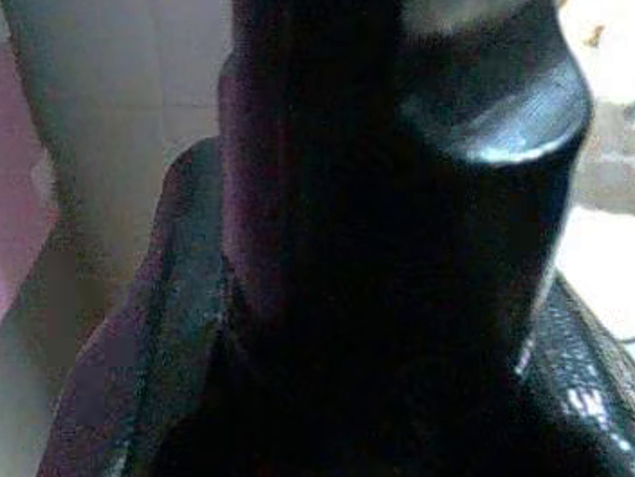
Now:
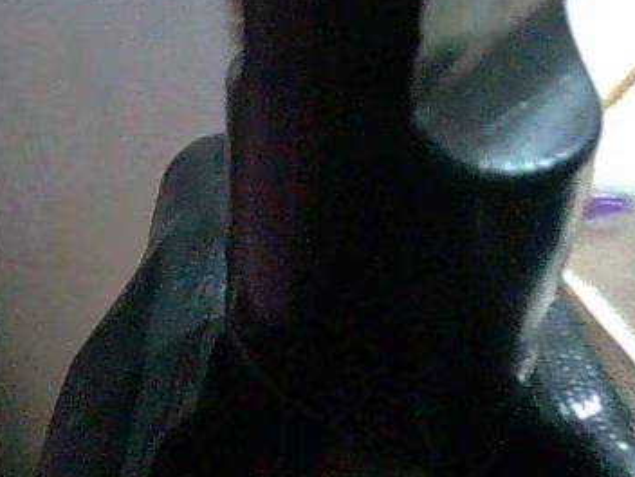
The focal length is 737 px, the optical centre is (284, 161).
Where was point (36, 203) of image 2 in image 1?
[168, 42]
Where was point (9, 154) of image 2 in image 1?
[153, 0]
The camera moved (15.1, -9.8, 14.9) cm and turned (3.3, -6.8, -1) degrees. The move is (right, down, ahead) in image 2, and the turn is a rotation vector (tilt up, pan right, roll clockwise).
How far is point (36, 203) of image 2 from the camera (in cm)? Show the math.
Match in image 1: (168, 42)
Lens distortion: small
Corrected for the turn = (168, 42) rotated by (-3.3, 6.8, 1) degrees = (259, 85)
Shift in x = 259 - 36 = 223 px
Pixels from centre = 259 - 284 = -25 px
Depth = (focal length * move right - pixels from centre * move ahead) / shift = (737 * 15.1 - (-25) * 14.9) / 223 = (11128.7 - (-372.5)) / 223 = 11501.2 / 223 = 51.6 cm
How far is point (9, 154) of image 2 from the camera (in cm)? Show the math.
Match in image 1: (153, 0)
Lens distortion: small
Corrected for the turn = (153, 0) rotated by (-3.3, 6.8, 1) degrees = (245, 44)
Shift in x = 245 - 9 = 236 px
Pixels from centre = 245 - 284 = -39 px
Depth = (focal length * move right - pixels from centre * move ahead) / shift = (737 * 15.1 - (-39) * 14.9) / 236 = (11128.7 - (-581.1)) / 236 = 11709.8 / 236 = 49.6 cm
